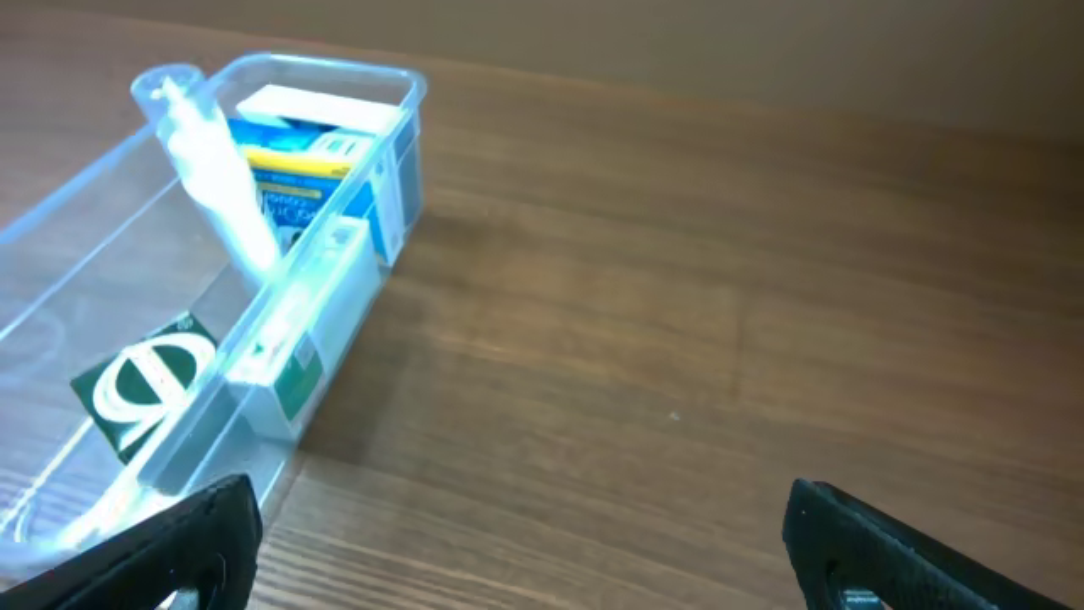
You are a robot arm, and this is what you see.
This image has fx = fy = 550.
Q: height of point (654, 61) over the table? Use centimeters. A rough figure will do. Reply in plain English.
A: Its height is 3cm.
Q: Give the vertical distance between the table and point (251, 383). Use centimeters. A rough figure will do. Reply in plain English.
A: Its height is 6cm.
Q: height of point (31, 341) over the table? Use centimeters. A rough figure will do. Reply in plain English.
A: Its height is 3cm.
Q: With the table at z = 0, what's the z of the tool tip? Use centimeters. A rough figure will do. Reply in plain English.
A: I'd estimate 17cm.
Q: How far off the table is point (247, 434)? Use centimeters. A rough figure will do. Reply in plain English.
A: Its height is 3cm.
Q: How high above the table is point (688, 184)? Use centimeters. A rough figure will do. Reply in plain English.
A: It's 0cm up.
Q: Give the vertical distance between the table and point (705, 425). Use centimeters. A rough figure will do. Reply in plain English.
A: It's 0cm up.
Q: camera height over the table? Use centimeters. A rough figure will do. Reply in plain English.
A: The camera is at 26cm.
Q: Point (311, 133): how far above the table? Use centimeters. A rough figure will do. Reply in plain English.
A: It's 9cm up.
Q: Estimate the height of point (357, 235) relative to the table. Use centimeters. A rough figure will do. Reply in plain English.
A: It's 5cm up.
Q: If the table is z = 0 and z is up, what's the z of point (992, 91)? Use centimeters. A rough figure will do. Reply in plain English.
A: It's 5cm up.
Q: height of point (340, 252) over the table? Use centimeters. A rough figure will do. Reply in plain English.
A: Its height is 6cm.
